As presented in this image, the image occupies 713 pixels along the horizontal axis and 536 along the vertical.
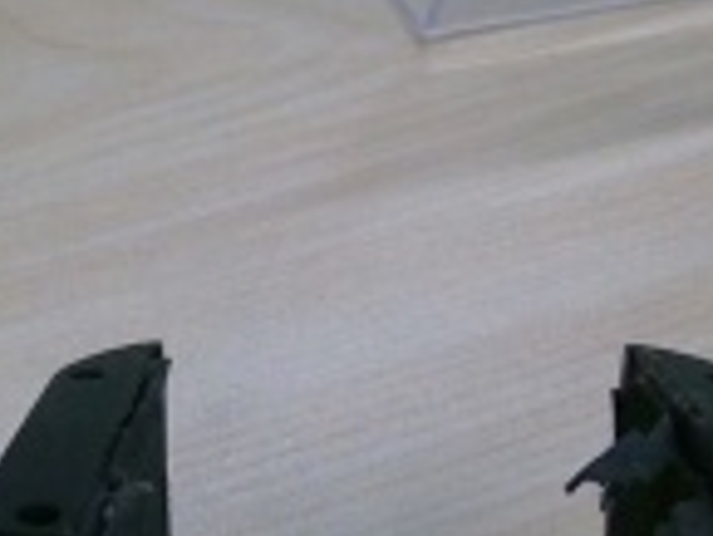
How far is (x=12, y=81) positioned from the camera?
0.596 ft

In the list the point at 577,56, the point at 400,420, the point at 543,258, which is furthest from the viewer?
the point at 577,56

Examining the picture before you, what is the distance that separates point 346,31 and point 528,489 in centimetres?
9.7

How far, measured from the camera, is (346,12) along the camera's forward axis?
20.9cm

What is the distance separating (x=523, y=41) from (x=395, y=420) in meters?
0.09

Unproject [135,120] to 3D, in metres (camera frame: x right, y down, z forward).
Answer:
(-0.037, -0.024, 0.182)

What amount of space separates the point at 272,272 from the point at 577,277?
0.05 metres

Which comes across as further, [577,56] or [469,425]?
[577,56]

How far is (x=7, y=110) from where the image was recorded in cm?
17.8

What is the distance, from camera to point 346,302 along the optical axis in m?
0.17

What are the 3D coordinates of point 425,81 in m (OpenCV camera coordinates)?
(0.012, -0.034, 0.202)

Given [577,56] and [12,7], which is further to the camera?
[577,56]

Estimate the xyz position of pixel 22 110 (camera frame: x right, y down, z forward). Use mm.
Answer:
(-56, -26, 178)

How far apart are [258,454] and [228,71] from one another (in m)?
0.08

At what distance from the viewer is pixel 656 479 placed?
9.4 cm

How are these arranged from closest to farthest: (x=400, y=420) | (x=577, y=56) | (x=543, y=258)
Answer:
(x=400, y=420) → (x=543, y=258) → (x=577, y=56)

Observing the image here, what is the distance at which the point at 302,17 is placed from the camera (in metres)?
0.21

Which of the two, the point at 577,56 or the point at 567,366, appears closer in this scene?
the point at 567,366

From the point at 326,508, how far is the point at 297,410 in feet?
0.05

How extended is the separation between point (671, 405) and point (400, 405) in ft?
0.22

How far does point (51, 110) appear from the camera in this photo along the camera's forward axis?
179 millimetres

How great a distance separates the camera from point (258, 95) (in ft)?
0.63

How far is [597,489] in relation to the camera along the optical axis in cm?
15.5
